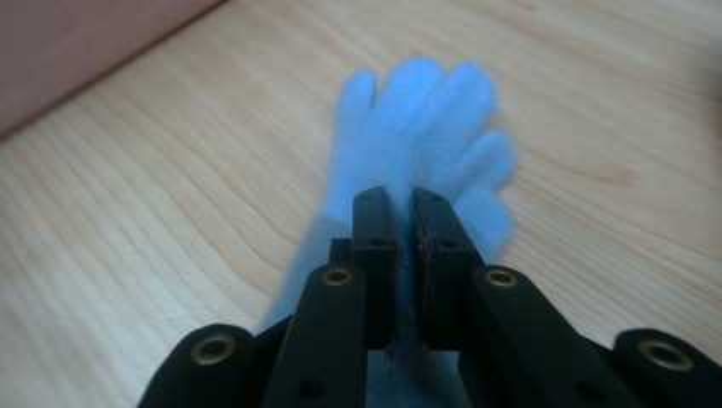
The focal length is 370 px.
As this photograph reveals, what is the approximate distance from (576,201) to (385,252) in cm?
8.6

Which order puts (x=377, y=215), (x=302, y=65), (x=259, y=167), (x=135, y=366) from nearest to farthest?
(x=377, y=215), (x=135, y=366), (x=259, y=167), (x=302, y=65)

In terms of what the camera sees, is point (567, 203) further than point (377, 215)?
Yes

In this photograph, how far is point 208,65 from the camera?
168 mm

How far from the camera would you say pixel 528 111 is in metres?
0.145

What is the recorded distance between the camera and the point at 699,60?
0.153 m

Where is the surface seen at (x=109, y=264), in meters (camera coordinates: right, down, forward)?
(-0.086, 0.021, 0.126)

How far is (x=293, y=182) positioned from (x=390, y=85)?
51mm

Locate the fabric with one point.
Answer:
(404, 204)

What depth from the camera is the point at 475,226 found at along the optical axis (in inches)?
4.05

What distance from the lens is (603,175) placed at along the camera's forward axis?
0.130 meters

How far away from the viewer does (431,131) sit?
0.389 feet

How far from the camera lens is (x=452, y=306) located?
7.6cm

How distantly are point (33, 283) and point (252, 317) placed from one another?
0.079 m

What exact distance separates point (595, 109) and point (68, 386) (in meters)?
0.203

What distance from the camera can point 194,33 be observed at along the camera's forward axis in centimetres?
17.8

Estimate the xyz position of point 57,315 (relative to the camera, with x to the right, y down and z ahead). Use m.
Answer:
(-0.098, 0.036, 0.119)

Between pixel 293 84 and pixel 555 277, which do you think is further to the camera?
pixel 293 84
